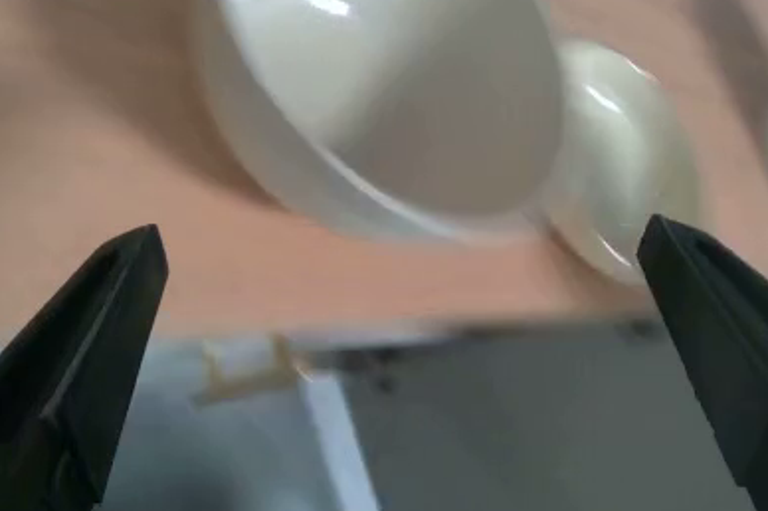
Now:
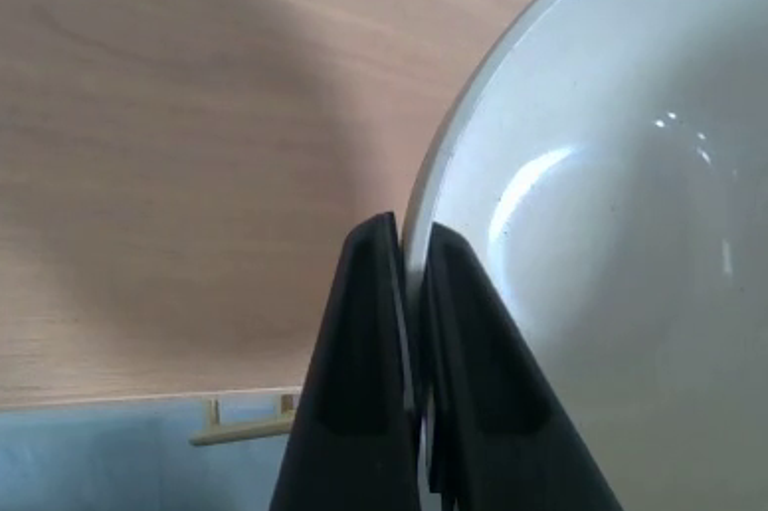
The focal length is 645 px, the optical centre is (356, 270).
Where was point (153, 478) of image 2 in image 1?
[155, 454]
